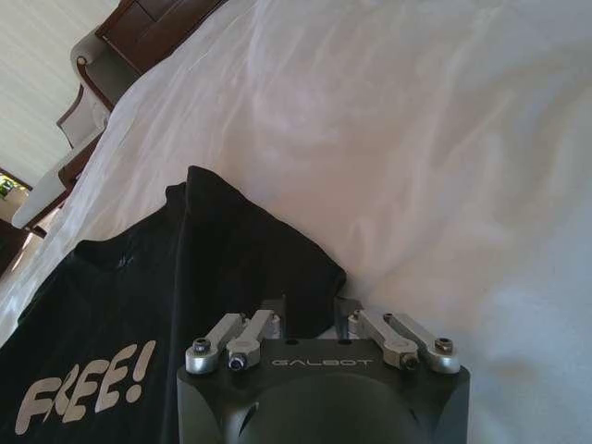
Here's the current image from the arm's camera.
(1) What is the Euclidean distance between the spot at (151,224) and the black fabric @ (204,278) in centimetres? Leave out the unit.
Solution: 17.8
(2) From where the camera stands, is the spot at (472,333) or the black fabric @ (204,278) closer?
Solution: spot at (472,333)
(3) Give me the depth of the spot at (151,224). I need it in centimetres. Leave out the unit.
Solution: 44.2
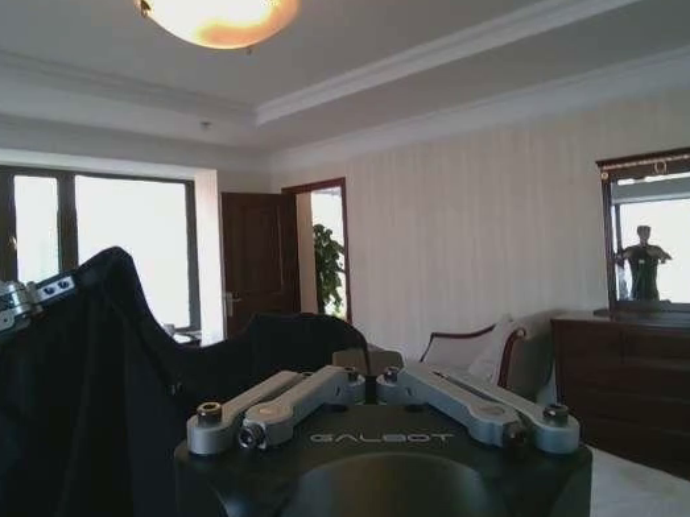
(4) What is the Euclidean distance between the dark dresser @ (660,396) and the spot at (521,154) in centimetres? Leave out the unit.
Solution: 184.5
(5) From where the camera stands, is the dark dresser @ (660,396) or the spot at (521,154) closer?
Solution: dark dresser @ (660,396)
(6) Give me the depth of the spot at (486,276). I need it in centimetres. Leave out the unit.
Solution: 404.8
